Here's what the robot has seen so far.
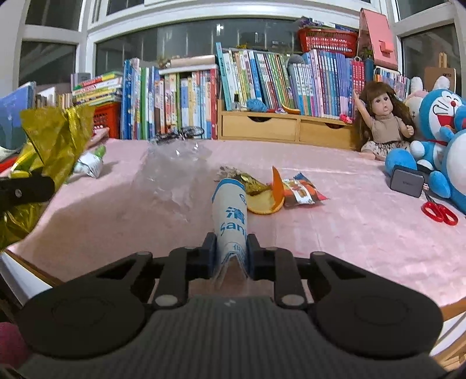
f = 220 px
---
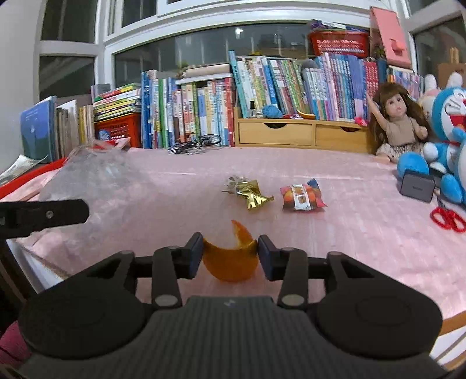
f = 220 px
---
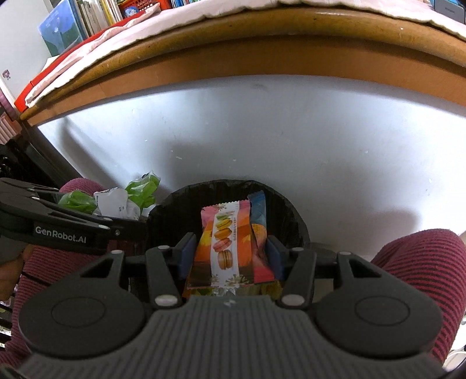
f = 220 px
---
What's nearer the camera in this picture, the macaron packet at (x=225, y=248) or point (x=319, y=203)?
the macaron packet at (x=225, y=248)
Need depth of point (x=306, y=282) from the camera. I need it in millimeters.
~65 mm
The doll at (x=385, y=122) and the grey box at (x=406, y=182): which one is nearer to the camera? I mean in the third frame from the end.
the grey box
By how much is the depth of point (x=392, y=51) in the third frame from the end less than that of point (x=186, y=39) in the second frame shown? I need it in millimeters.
379 mm
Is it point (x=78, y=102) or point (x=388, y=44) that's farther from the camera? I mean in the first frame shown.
point (x=78, y=102)
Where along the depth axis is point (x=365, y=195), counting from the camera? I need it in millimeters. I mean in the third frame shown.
~299 mm
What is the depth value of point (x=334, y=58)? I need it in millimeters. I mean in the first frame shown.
~570 mm
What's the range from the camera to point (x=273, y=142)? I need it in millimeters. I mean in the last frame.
~288 mm
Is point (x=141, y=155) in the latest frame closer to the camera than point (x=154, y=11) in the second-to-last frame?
yes
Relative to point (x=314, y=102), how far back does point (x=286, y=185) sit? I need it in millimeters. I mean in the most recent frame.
~139 mm
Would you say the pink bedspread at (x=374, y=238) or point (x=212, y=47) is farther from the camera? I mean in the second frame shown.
point (x=212, y=47)
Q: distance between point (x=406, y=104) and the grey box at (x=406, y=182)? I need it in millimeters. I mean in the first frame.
~354 mm
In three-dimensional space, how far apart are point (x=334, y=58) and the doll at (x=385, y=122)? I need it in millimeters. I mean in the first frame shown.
~276 mm
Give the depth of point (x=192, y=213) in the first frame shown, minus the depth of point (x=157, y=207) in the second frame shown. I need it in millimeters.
-66 mm
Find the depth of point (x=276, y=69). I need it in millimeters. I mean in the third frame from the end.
~644 mm
